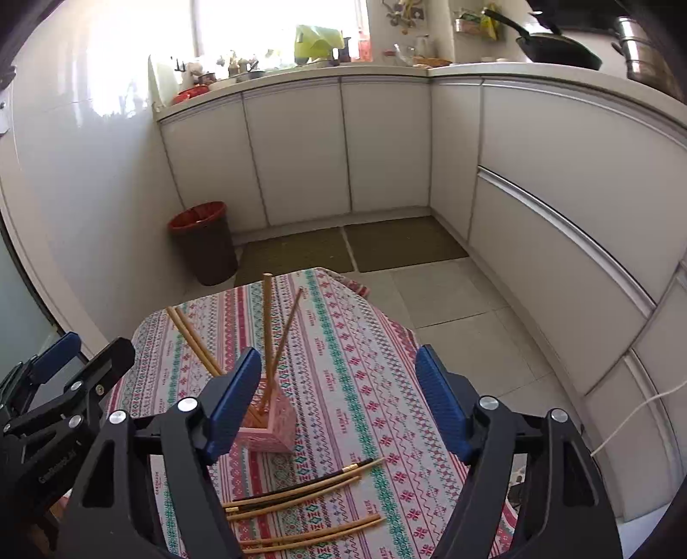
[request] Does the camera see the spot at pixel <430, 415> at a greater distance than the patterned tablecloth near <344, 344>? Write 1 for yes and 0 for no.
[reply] 0
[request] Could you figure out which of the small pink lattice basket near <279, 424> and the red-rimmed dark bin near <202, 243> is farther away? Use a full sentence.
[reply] Between the small pink lattice basket near <279, 424> and the red-rimmed dark bin near <202, 243>, the one lying at greater depth is the red-rimmed dark bin.
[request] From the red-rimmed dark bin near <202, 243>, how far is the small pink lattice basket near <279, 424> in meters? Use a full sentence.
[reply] The Euclidean distance from the red-rimmed dark bin near <202, 243> to the small pink lattice basket near <279, 424> measures 0.867 meters.
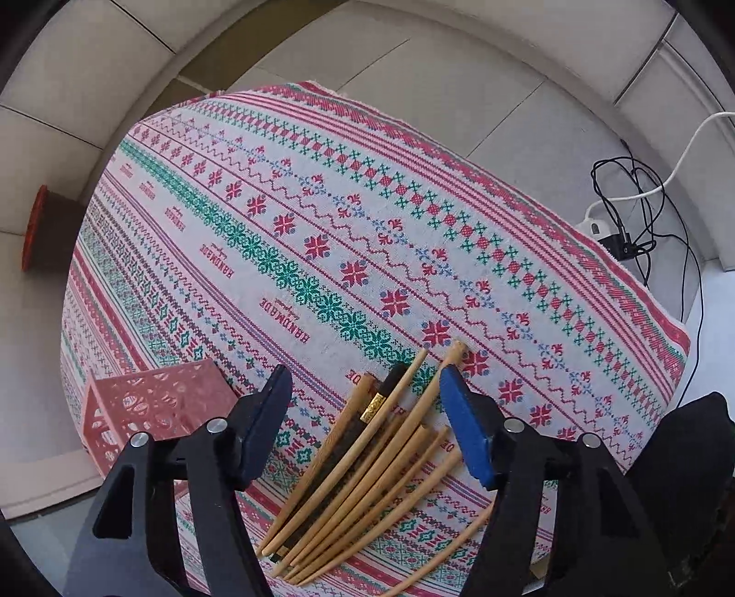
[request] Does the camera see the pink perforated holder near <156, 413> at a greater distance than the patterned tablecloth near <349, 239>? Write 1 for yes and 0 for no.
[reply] 0
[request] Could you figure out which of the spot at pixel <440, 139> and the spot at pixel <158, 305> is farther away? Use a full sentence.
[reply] Between the spot at pixel <440, 139> and the spot at pixel <158, 305>, the one lying at greater depth is the spot at pixel <440, 139>.
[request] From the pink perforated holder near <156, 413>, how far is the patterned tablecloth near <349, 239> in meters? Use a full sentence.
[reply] The Euclidean distance from the pink perforated holder near <156, 413> to the patterned tablecloth near <349, 239> measures 0.144 meters.
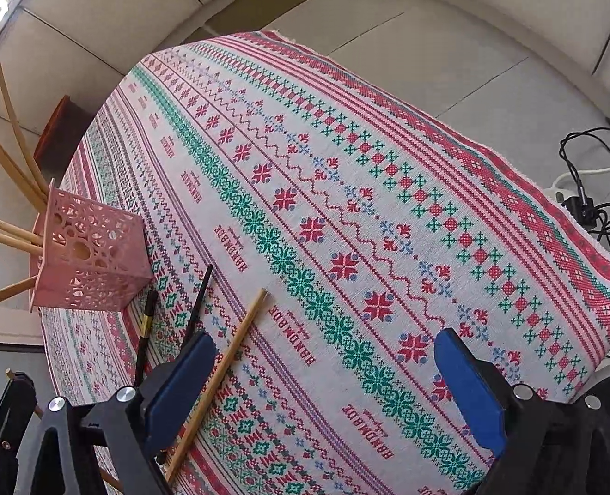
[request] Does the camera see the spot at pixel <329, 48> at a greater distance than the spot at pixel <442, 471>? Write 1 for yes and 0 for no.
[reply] 1
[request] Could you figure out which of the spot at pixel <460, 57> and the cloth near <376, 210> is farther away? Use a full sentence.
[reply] Between the spot at pixel <460, 57> and the cloth near <376, 210>, the one lying at greater depth is the spot at pixel <460, 57>.
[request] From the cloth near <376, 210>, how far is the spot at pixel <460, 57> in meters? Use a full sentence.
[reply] The Euclidean distance from the cloth near <376, 210> to the spot at pixel <460, 57> measures 0.517 meters.
